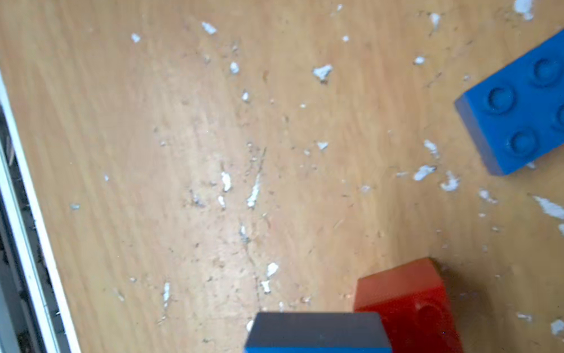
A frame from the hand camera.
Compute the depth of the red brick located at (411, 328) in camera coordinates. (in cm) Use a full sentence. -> The camera is separated from the red brick located at (411, 328) by 11.6 cm.
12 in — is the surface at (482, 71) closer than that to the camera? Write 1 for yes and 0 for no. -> 1
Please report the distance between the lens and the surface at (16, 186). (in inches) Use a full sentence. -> The surface at (16, 186) has a depth from the camera of 9.0 in.
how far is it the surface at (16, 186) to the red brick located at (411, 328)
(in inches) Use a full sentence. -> The actual distance between the surface at (16, 186) and the red brick located at (411, 328) is close to 9.0 in.
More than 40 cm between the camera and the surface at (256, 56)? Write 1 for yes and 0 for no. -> 0
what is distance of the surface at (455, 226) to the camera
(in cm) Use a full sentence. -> The camera is separated from the surface at (455, 226) by 15.3 cm.
